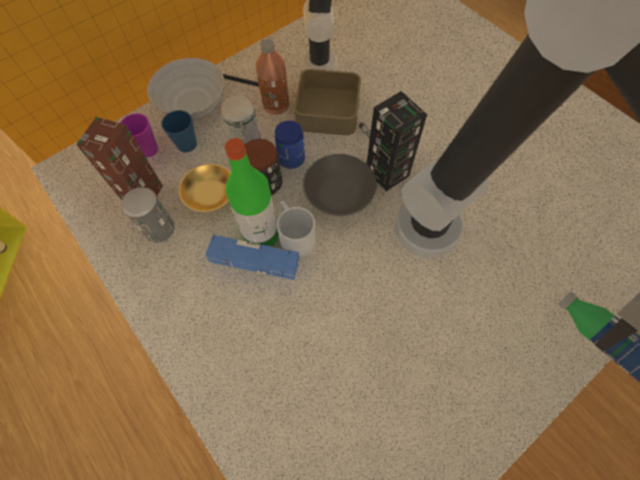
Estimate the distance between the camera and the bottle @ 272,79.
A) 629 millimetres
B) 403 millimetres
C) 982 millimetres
C
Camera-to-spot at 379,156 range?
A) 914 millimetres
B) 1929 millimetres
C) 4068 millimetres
A
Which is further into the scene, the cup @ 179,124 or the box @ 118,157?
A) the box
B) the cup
B
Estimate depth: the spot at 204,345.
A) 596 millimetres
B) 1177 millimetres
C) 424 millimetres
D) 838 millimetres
D
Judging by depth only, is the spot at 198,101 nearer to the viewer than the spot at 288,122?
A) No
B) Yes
A
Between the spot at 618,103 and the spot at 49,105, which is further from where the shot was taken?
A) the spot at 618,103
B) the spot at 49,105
A
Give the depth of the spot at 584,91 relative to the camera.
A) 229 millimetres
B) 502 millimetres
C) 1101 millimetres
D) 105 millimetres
C
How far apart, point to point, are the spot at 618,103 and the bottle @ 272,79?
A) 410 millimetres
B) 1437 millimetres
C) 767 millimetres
B
